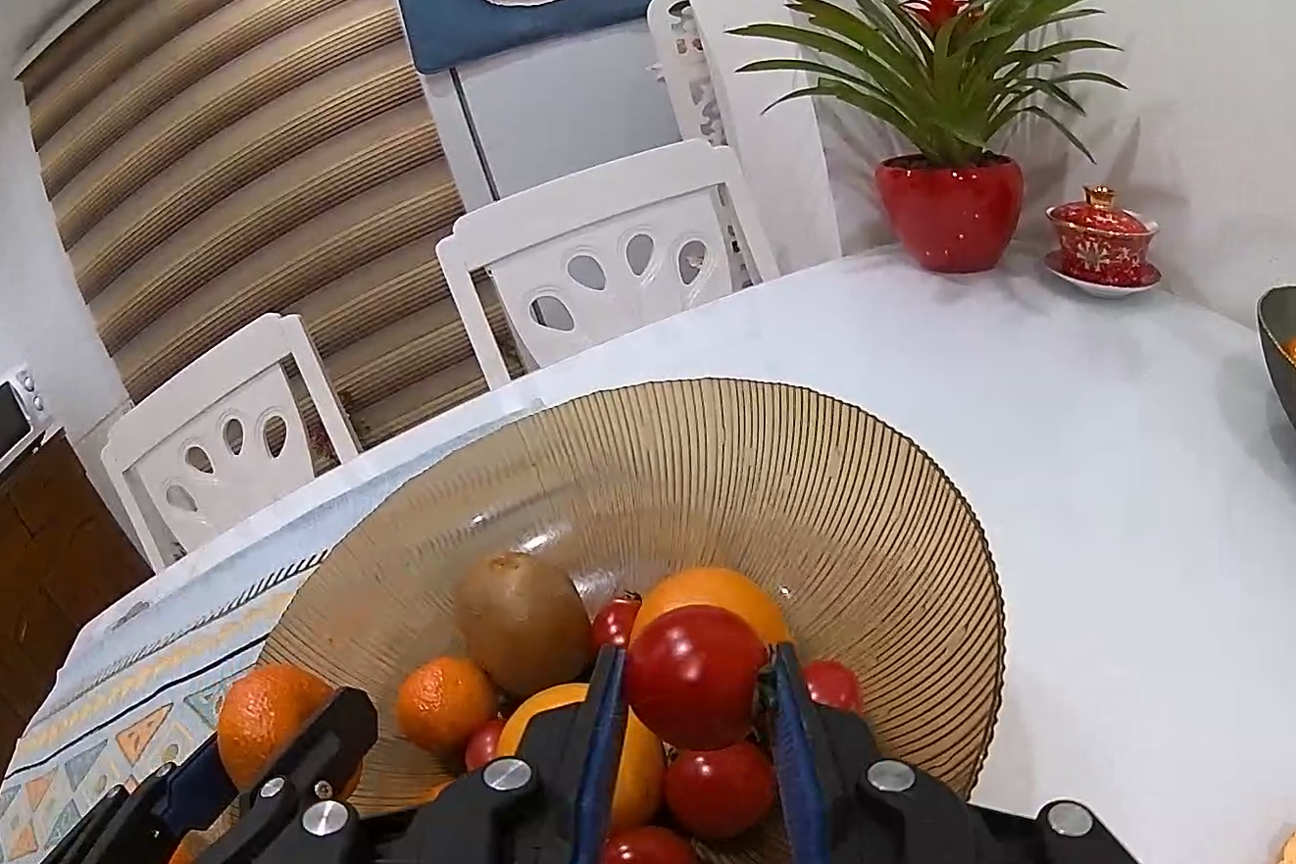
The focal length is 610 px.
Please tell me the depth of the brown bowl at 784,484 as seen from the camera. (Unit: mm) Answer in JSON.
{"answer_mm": 242}

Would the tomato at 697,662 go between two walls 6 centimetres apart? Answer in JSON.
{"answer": true}

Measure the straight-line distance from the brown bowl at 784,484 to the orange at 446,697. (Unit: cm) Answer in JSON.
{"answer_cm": 16}

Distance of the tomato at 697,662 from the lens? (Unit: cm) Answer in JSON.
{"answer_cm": 11}

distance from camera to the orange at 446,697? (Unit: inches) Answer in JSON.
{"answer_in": 8}

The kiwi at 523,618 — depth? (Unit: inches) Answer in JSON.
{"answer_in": 9}

